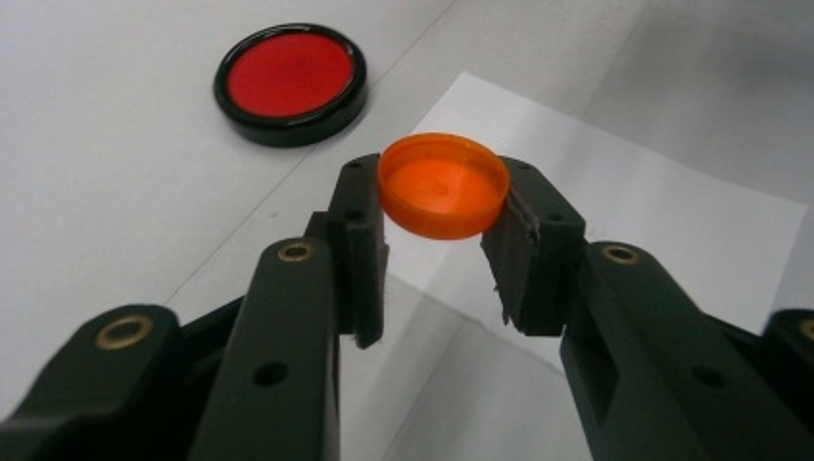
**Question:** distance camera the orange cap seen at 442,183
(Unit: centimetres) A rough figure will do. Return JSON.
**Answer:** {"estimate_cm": 8}

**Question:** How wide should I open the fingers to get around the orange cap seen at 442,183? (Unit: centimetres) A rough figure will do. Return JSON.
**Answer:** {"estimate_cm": 2}

